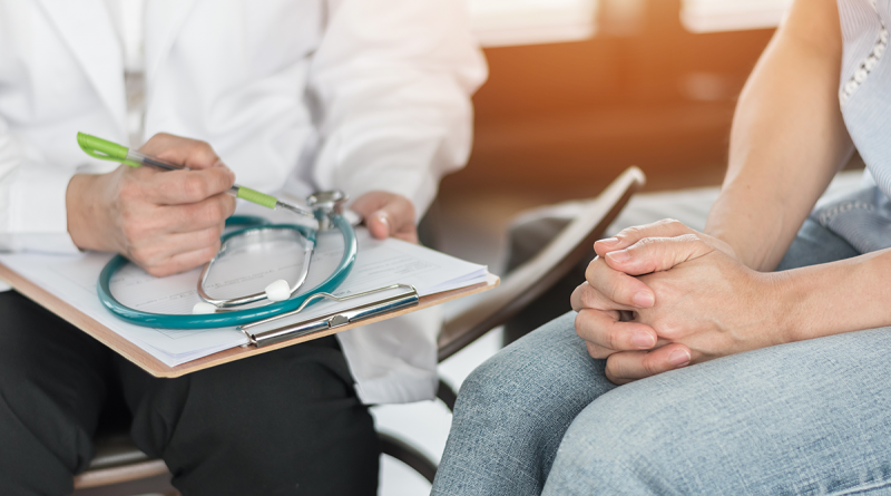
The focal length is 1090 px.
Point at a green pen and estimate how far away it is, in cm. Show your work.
Location: (146, 159)
Opposite edges: (77, 139), (313, 215)
Span in the image = √((313 - 77)² + (215 - 139)²) = 248 px
Real span ≈ 14.8 cm
Depth = focal length × real span / span in the image = 1090 × 14.8 / 248 = 65.0 cm
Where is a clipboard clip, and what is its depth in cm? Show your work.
Location: (334, 315)
Opposite edges: (247, 338), (417, 293)
Span in the image = √((417 - 247)² + (338 - 293)²) = 176 px
Real span ≈ 9.4 cm
Depth = focal length × real span / span in the image = 1090 × 9.4 / 176 = 58.2 cm
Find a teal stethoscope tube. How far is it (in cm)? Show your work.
Location: (231, 314)
Opposite edges: (113, 312), (355, 254)
Span in the image = √((355 - 113)² + (312 - 254)²) = 249 px
Real span ≈ 13.6 cm
Depth = focal length × real span / span in the image = 1090 × 13.6 / 249 = 59.5 cm
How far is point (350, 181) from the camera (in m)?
0.889
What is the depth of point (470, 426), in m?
0.601
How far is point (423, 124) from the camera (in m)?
0.932
